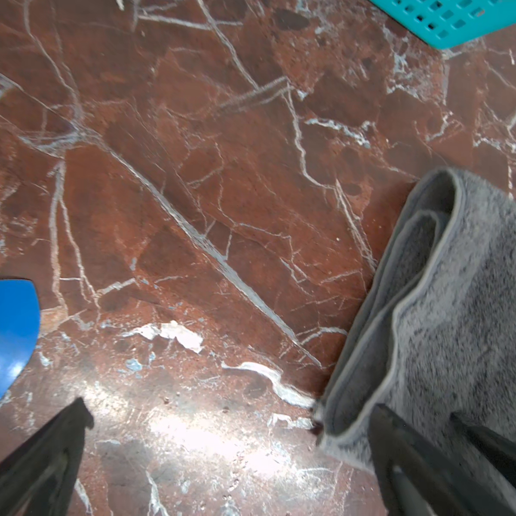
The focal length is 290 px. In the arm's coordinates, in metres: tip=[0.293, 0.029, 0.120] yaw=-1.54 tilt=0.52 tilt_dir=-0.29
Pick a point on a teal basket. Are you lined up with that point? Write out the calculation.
Teal basket: pixel (446, 22)
Where the gripper would land: (194, 337)
Offset right in the picture ≈ 0.179 m
Offset up in the picture ≈ 0.210 m
Picture right, in the arm's axes = (cos(yaw), sin(yaw)) = (cos(-1.54), sin(-1.54)) = (0.031, -1.000)
Picture up, in the arm's axes = (-sin(yaw), cos(yaw)) = (1.000, 0.031)
Move = offset right × picture right + offset up × picture up = 0.179 × (0.031, -1.000) + 0.210 × (1.000, 0.031) = (0.216, -0.172) m
Target = tip + move = (0.293, 0.029) + (0.216, -0.172) = (0.509, -0.143) m
Distance to move = √(0.216² + (-0.172)²) = 0.276 m
Lined up (within 0.02 m)? 0.276 ≥ 0.02, so no
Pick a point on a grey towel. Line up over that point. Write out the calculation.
Grey towel: pixel (495, 330)
Where the gripper would land: (194, 337)
Offset right in the picture ≈ 0.233 m
Offset up in the picture ≈ -0.002 m
Picture right, in the arm's axes = (cos(yaw), sin(yaw)) = (cos(-1.54), sin(-1.54)) = (0.031, -1.000)
Picture up, in the arm's axes = (-sin(yaw), cos(yaw)) = (1.000, 0.031)
Move = offset right × picture right + offset up × picture up = 0.233 × (0.031, -1.000) + (-0.002) × (1.000, 0.031) = (0.005, -0.233) m
Target = tip + move = (0.293, 0.029) + (0.005, -0.233) = (0.298, -0.204) m
Distance to move = √(0.005² + (-0.233)²) = 0.233 m
Already lined up (within 0.02 m)? 0.233 ≥ 0.02, so no
